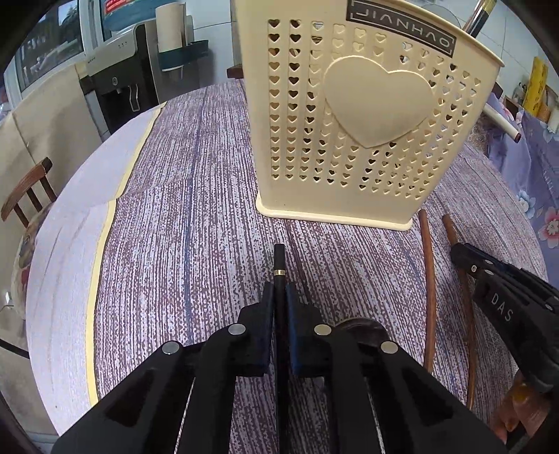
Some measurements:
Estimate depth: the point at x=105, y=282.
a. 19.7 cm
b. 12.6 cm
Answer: b
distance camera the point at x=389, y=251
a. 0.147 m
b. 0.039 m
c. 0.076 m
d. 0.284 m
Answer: a
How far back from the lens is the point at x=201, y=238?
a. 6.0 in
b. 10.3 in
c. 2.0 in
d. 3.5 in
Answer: a
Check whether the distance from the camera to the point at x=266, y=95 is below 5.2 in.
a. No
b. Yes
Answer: b
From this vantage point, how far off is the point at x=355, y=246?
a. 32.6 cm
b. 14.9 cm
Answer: b
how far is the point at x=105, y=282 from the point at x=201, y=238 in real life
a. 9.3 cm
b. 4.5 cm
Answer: a
